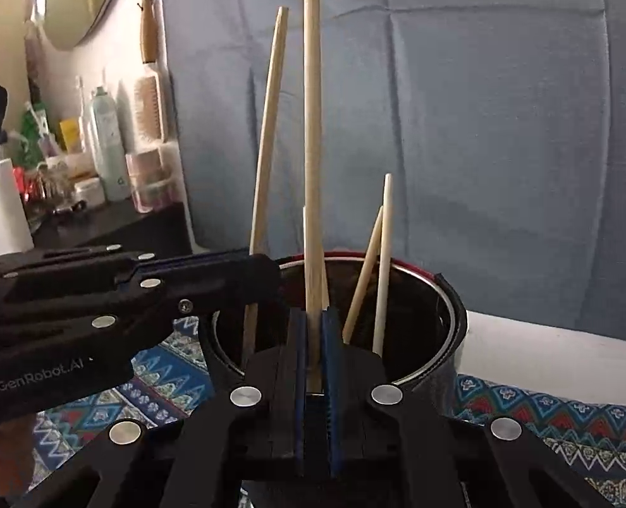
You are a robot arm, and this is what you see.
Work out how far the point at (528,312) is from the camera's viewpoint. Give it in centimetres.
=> 35.7 centimetres.
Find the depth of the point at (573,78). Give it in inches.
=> 9.8 inches.
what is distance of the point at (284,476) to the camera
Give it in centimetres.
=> 7.3 centimetres.
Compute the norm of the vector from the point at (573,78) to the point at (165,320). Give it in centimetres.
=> 34.2 centimetres.
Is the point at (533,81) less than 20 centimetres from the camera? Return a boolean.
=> False
